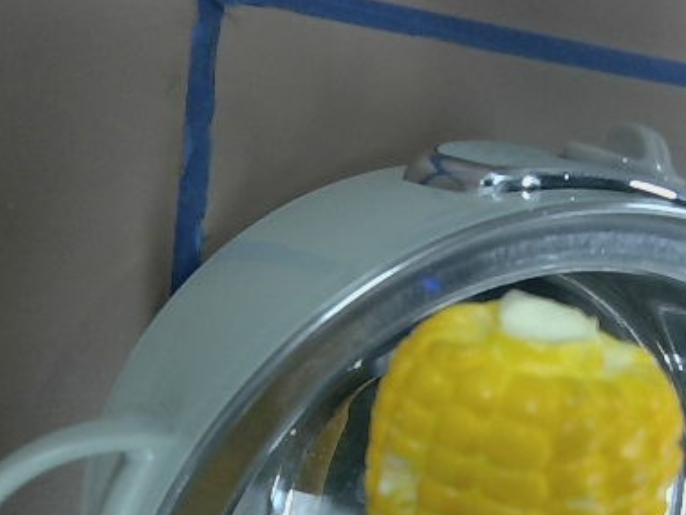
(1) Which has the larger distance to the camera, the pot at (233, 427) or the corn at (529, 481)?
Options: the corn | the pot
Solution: the pot
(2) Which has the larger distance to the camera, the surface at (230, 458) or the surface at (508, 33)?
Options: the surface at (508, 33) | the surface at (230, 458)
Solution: the surface at (508, 33)
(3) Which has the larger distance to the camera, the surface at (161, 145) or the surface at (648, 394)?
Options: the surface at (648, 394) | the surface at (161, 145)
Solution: the surface at (161, 145)
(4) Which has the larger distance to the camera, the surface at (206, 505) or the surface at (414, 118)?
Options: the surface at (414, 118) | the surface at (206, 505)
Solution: the surface at (414, 118)
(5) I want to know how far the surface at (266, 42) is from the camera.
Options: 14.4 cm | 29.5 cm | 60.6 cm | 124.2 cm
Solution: 29.5 cm
